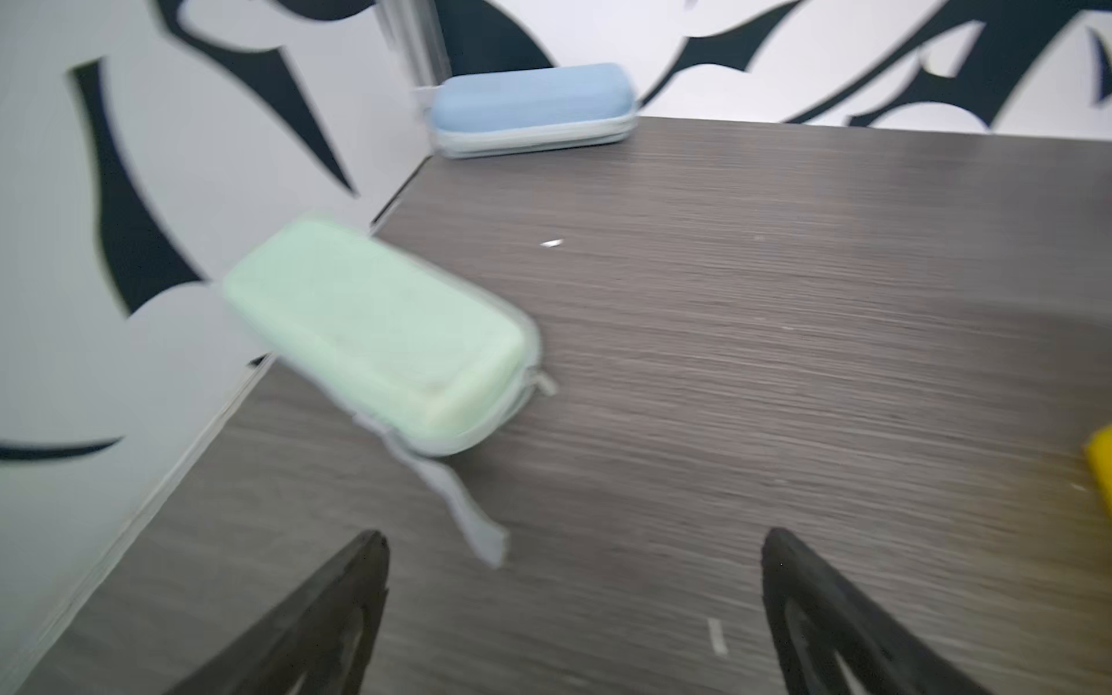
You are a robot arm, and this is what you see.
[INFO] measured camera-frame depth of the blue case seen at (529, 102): 12.6 inches
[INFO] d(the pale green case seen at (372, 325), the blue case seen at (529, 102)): 9.2 inches
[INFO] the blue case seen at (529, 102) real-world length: 6.9 inches
